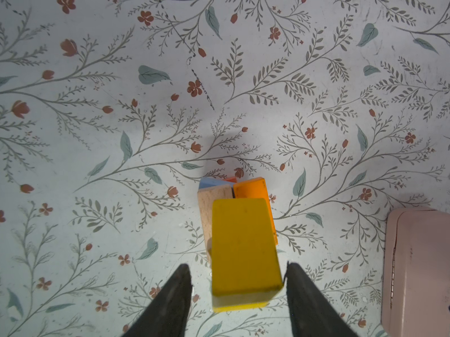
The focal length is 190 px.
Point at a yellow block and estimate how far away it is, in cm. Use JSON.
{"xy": [246, 273], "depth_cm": 8.0}
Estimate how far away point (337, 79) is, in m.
0.229
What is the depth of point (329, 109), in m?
0.231
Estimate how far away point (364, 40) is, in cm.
23.0
